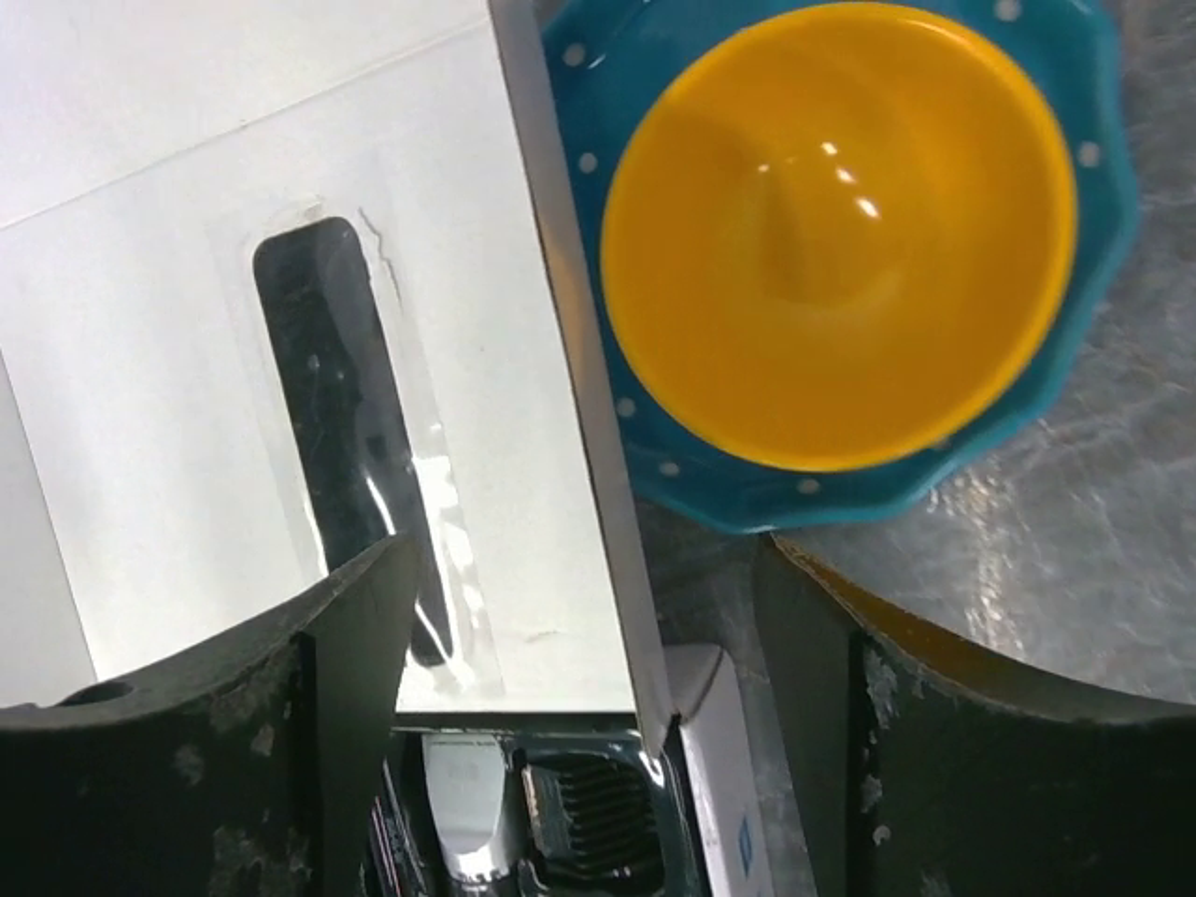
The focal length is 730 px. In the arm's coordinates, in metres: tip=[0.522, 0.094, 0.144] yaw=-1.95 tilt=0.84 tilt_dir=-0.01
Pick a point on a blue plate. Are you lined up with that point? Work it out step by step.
Blue plate: at (617, 51)
Where the gripper would land if lowered vertically: (706, 480)
Offset right in the picture ≈ -0.032 m
Offset up in the picture ≈ 0.148 m
Picture right, in the arm's axes = (cos(yaw), sin(yaw)) = (cos(-1.95), sin(-1.95)) = (-0.370, -0.929)
Picture up, in the arm's axes = (-sin(yaw), cos(yaw)) = (0.929, -0.370)
Move = offset right × picture right + offset up × picture up = -0.032 × (-0.370, -0.929) + 0.148 × (0.929, -0.370) = (0.149, -0.025) m
Goal = tip + move = (0.522, 0.094) + (0.149, -0.025) = (0.671, 0.069) m
Distance to move = √(0.149² + (-0.025)²) = 0.151 m
Lined up (within 0.02 m)? 0.151 ≥ 0.02, so no
